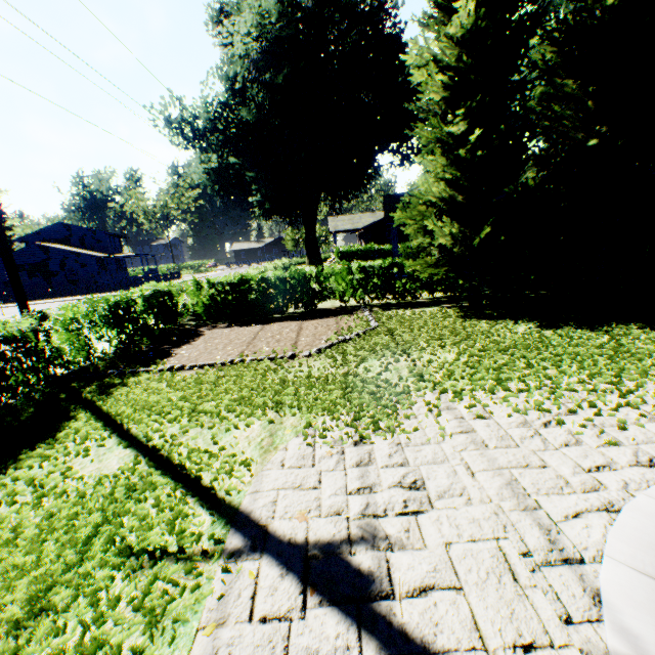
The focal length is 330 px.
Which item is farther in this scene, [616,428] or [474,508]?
[616,428]

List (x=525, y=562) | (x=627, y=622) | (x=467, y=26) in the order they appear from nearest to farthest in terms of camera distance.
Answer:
(x=627, y=622)
(x=525, y=562)
(x=467, y=26)

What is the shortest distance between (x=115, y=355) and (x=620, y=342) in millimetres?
12823

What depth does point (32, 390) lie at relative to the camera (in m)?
7.09

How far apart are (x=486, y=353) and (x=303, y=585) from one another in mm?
5673

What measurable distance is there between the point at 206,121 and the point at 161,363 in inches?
838

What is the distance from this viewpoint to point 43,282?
40906 millimetres

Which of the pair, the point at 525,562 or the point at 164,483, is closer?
the point at 525,562

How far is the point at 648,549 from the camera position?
8.33 feet

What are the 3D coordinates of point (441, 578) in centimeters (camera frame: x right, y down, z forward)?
(88, 194, 253)

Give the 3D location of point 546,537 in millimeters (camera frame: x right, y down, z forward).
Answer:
(1844, 1775, 2764)

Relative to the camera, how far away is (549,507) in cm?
306

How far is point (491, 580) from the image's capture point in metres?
2.47

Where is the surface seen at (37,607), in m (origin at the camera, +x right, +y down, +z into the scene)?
(-2.29, 2.21, 2.58)

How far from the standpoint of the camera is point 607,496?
3102 millimetres

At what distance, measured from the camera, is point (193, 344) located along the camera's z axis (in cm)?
1046

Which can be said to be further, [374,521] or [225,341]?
[225,341]

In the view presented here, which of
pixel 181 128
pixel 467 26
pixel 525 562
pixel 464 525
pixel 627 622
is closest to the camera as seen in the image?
pixel 627 622

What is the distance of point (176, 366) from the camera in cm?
804

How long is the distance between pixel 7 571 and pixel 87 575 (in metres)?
0.80

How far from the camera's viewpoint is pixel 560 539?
273 cm

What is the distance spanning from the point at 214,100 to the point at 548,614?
27.5 meters

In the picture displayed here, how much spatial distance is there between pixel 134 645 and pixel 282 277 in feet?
38.0
